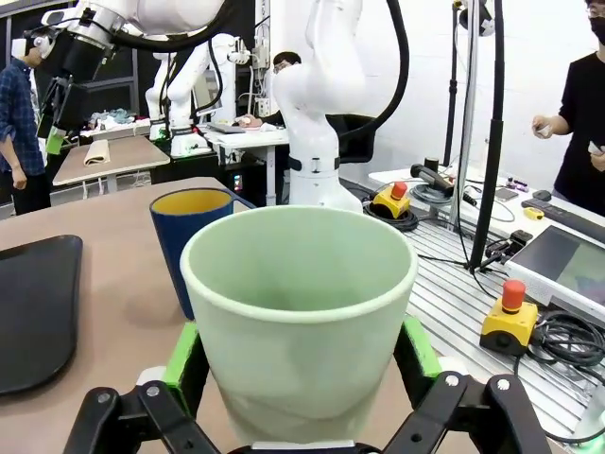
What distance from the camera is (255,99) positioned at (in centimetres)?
460.7

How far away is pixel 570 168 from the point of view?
3.582 feet

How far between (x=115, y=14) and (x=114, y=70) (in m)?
4.381

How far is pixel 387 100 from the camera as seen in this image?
302.1 cm

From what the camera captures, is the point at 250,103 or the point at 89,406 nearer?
the point at 89,406

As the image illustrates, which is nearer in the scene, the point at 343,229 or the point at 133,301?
the point at 343,229

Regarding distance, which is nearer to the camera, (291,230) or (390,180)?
(291,230)

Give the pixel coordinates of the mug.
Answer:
(196, 239)

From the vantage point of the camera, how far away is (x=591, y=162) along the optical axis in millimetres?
958

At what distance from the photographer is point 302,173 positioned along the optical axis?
2.427 ft

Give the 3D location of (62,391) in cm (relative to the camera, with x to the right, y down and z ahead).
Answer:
(-20.7, 13.6, 22.3)

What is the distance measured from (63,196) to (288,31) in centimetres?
349.7

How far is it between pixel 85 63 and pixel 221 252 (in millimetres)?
439

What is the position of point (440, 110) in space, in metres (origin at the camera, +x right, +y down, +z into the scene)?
(1.146, -1.014, 2.523)

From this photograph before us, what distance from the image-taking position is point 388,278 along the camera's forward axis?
125 millimetres

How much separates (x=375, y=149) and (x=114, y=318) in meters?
3.295

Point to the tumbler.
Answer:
(303, 313)

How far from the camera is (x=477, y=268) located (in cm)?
59.6

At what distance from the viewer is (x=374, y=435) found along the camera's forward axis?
211 mm
